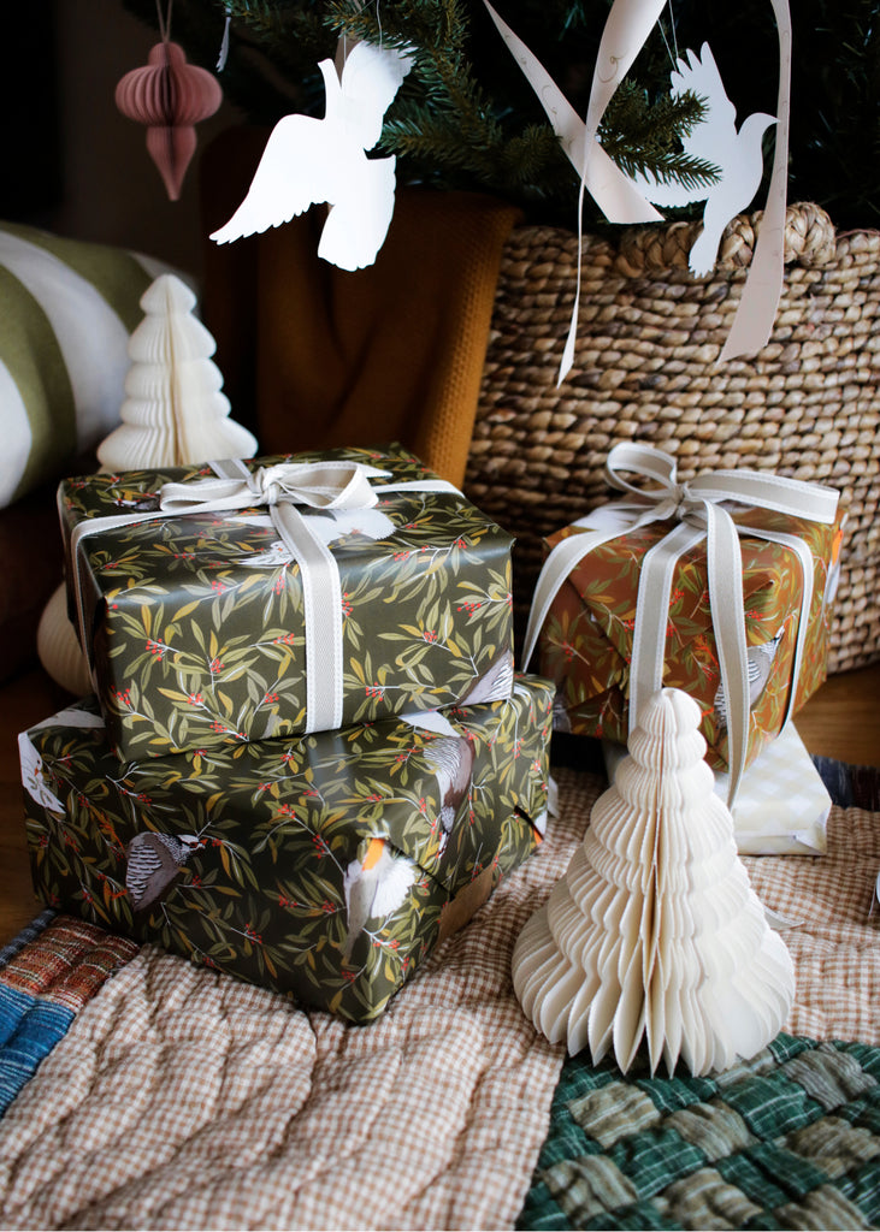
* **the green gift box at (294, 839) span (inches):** 11.7
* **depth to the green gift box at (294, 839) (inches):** 35.0
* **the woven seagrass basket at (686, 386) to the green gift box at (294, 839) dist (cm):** 46.1
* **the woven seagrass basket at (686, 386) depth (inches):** 45.1
